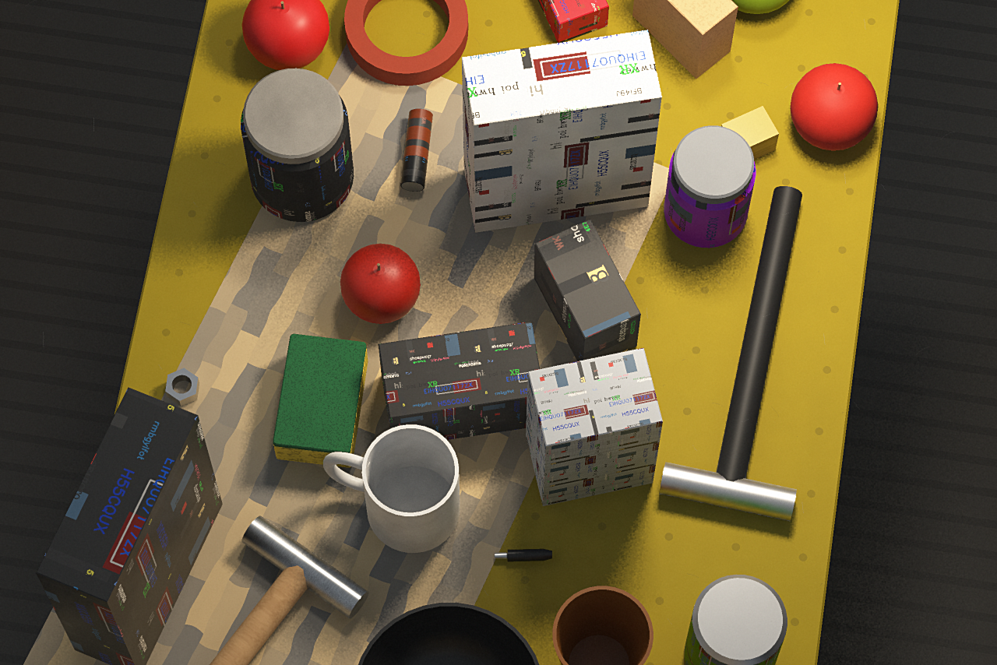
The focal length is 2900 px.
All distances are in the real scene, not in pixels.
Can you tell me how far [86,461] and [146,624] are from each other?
3.419 feet

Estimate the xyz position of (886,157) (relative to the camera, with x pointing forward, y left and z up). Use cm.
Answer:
(345.8, -46.2, 20.8)

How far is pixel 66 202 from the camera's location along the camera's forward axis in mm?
3434

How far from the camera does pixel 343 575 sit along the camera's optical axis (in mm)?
2357

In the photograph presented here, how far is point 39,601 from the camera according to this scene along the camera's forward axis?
3255mm

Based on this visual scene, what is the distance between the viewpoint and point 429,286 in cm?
247.3

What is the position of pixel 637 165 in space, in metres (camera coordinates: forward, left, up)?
(2.417, -0.116, 0.139)

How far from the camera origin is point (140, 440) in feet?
7.187

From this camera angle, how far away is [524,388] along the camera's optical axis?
2360 millimetres

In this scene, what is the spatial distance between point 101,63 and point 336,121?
3.862ft

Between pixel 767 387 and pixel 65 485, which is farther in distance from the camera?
pixel 65 485

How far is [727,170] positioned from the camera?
7.871 feet

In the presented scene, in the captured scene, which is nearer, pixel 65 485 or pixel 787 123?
pixel 787 123

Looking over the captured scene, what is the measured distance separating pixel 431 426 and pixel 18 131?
1243mm

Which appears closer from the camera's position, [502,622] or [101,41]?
[502,622]

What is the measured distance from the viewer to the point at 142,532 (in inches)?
85.45

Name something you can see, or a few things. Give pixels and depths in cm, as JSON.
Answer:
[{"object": "box", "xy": [593, 426], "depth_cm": 226.6}, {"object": "battery", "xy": [417, 149], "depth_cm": 249.7}]

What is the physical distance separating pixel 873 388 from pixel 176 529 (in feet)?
4.197
